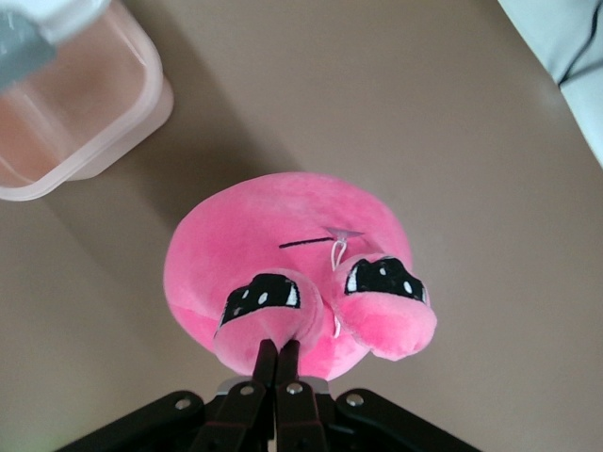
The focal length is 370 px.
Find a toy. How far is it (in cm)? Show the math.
Pixel: (285, 256)
Endpoints: (173, 313), (408, 245)
Span in the image = sqrt((408 - 173)^2 + (313 - 245)^2) = 245 px
True span: about 14.8 cm
Distance = focal length * true span / span in the image = 370 * 14.8 / 245 = 22.4 cm
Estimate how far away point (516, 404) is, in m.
0.574
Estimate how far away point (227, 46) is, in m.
0.500
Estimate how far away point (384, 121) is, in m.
0.518
